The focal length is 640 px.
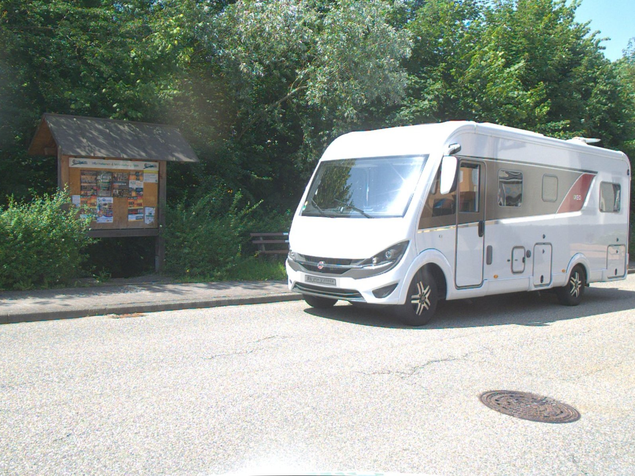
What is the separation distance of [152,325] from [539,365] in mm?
4405

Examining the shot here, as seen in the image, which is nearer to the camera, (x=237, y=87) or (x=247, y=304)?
(x=247, y=304)

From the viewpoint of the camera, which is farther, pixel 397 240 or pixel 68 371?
pixel 397 240

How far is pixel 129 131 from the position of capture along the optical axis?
1116cm

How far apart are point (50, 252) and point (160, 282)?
84.9 inches

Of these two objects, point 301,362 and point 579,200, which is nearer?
point 301,362

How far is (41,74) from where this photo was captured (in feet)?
42.3

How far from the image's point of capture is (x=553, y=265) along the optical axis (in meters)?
10.7

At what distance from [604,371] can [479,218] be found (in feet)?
10.1

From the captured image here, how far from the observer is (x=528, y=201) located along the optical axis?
10.2 m

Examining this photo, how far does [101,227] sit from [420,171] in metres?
5.71

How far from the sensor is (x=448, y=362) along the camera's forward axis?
21.4 feet

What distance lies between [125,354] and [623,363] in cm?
530

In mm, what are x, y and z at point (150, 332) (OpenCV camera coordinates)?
(-1929, 1035, 7334)

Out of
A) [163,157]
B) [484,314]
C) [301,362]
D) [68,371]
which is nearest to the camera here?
[68,371]

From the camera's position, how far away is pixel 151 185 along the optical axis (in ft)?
38.5

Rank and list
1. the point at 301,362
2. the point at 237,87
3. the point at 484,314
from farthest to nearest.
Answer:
1. the point at 237,87
2. the point at 484,314
3. the point at 301,362

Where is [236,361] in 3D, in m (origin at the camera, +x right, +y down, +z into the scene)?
(-0.76, 1.11, 5.99)

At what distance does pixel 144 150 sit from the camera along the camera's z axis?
10933 mm

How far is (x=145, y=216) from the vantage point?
1168cm

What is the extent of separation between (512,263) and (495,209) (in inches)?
35.7

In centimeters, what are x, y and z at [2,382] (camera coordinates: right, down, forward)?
(-247, 108, 497)

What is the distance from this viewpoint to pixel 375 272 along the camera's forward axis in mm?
8672
